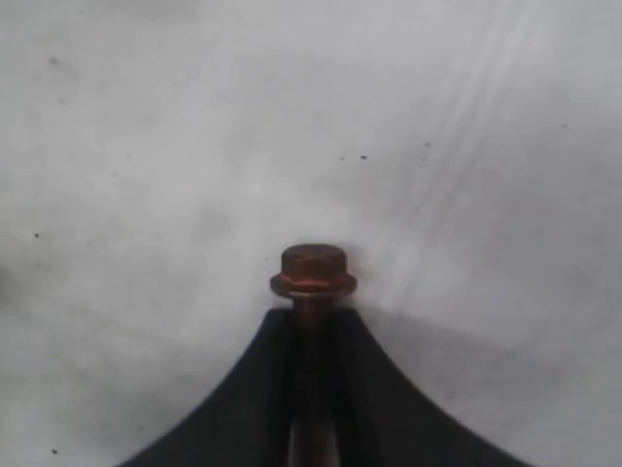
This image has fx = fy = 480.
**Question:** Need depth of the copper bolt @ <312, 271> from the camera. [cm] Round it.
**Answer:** 11 cm

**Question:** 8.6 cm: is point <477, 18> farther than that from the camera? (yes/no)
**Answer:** Yes

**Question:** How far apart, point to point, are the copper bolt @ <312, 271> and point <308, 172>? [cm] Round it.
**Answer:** 3 cm

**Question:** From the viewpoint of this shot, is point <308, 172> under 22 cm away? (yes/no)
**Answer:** Yes

